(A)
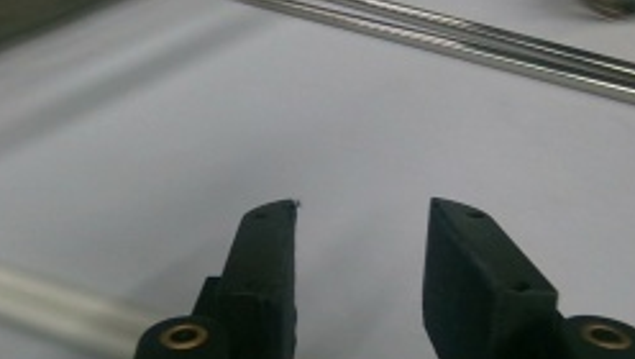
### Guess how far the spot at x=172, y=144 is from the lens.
About 6.3 in.

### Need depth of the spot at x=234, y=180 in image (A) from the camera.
About 6.2 in.

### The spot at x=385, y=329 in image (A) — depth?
About 5.5 in.

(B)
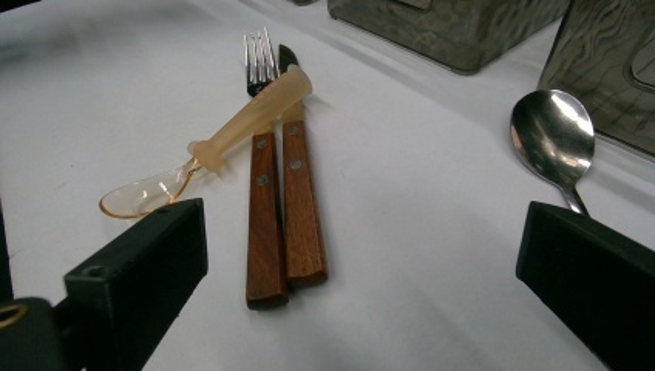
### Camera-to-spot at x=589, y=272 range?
About 2.8 in.

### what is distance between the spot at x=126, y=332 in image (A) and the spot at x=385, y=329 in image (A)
About 2.5 in.

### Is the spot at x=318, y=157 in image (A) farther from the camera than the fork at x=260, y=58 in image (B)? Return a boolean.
False

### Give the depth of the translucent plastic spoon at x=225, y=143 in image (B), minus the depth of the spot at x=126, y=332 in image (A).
2.1 in.

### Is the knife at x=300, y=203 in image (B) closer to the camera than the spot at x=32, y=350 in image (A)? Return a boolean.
False

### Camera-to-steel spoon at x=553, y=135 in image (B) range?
About 6.1 in.

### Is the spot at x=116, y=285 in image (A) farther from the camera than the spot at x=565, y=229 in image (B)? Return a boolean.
True

